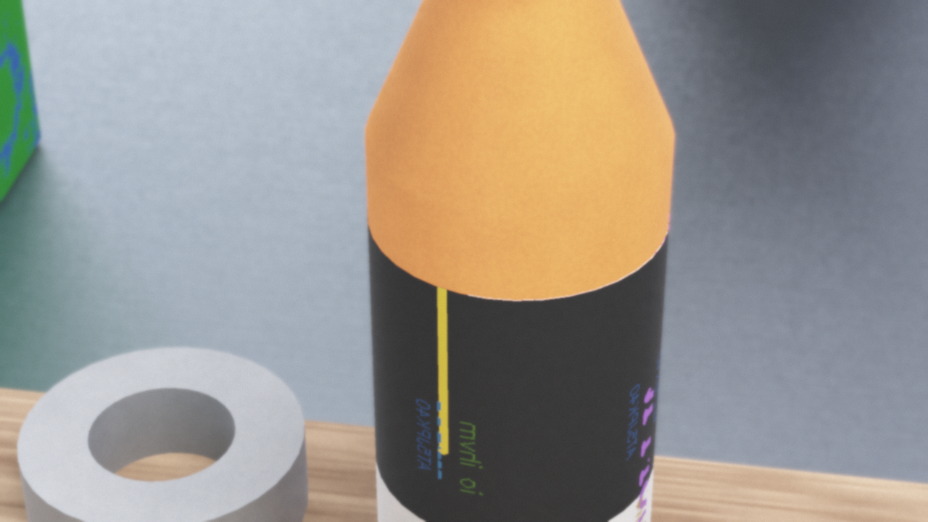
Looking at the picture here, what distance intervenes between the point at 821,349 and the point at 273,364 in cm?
49.6

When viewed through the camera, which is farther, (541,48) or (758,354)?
(758,354)

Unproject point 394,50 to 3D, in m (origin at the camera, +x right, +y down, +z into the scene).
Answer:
(-0.078, -0.237, 2.340)

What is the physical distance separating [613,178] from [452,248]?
0.029 m

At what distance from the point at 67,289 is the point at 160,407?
152.4cm

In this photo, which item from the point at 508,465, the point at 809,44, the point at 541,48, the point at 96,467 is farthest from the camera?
the point at 809,44

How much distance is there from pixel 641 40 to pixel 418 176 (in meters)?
2.035

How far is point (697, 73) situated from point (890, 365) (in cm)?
54.1

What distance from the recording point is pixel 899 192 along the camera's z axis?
2.095 m

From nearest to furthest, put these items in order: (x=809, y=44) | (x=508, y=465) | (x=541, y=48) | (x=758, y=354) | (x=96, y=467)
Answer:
(x=541, y=48) < (x=508, y=465) < (x=96, y=467) < (x=758, y=354) < (x=809, y=44)

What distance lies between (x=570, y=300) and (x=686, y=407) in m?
1.475

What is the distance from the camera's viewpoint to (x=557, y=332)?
357mm

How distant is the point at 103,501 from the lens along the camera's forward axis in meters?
0.434

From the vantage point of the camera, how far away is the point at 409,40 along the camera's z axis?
1.153 ft

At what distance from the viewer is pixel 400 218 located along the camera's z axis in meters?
0.354

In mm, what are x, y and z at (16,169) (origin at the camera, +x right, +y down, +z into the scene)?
(-456, -93, 2114)

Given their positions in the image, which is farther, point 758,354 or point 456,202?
point 758,354

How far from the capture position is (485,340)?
1.173 ft

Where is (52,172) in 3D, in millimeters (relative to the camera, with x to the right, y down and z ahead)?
(-422, -90, 2130)

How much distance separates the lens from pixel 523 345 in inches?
14.07

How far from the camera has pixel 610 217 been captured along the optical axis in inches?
13.69

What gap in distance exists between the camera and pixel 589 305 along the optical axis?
356 mm
